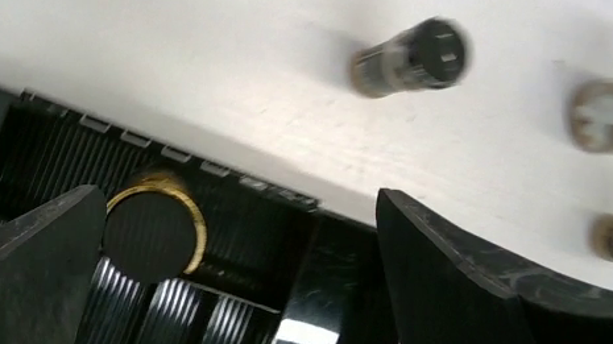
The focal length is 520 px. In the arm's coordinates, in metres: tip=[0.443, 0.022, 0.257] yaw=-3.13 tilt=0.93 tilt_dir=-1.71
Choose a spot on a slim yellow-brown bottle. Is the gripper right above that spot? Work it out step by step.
Slim yellow-brown bottle: at (150, 231)
Where the gripper would land: (191, 173)
Offset right in the image ≈ -0.024 m
Offset up in the image ≈ -0.018 m
Image right, in the arm's axes = (cos(yaw), sin(yaw)) = (cos(-3.13), sin(-3.13)) = (-1.000, -0.012)
Image up, in the arm's axes = (-sin(yaw), cos(yaw)) = (0.012, -1.000)
Move = offset right × image right + offset up × image up = -0.024 × (-1.000, -0.012) + (-0.018) × (0.012, -1.000) = (0.024, 0.018) m
Target = tip + move = (0.443, 0.022) + (0.024, 0.018) = (0.467, 0.040) m
Distance to move = √(0.024² + 0.018²) = 0.030 m
Lined up (within 0.02 m)? 0.030 ≥ 0.02, so no
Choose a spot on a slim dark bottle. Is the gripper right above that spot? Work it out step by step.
Slim dark bottle: at (411, 59)
Where the gripper would land: (191, 173)
Offset right in the image ≈ 0.125 m
Offset up in the image ≈ 0.069 m
Image right, in the arm's axes = (cos(yaw), sin(yaw)) = (cos(-3.13), sin(-3.13)) = (-1.000, -0.012)
Image up, in the arm's axes = (-sin(yaw), cos(yaw)) = (0.012, -1.000)
Move = offset right × image right + offset up × image up = 0.125 × (-1.000, -0.012) + 0.069 × (0.012, -1.000) = (-0.124, -0.071) m
Target = tip + move = (0.443, 0.022) + (-0.124, -0.071) = (0.319, -0.049) m
Distance to move = √((-0.124)² + (-0.071)²) = 0.143 m
Lined up (within 0.02 m)? 0.143 ≥ 0.02, so no
